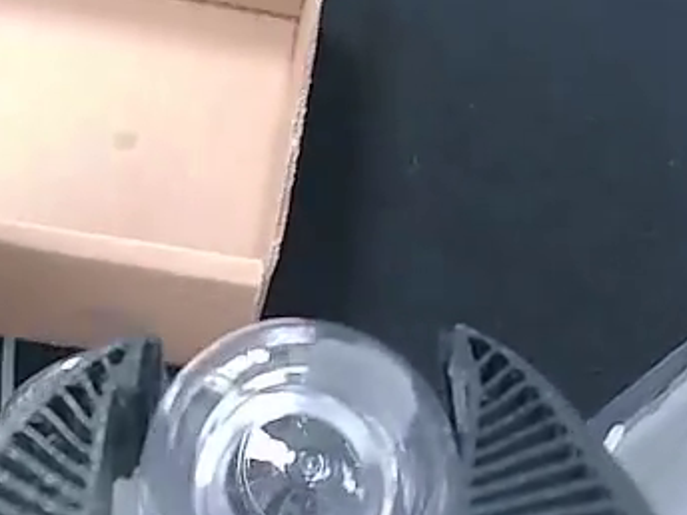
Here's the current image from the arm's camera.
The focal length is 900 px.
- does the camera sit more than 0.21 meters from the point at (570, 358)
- Yep.
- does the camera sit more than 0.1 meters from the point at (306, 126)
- Yep.
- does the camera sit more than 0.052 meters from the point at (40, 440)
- Yep.
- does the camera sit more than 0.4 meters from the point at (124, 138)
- Nope.
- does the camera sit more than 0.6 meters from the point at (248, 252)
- Nope.
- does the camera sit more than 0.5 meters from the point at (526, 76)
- Nope.
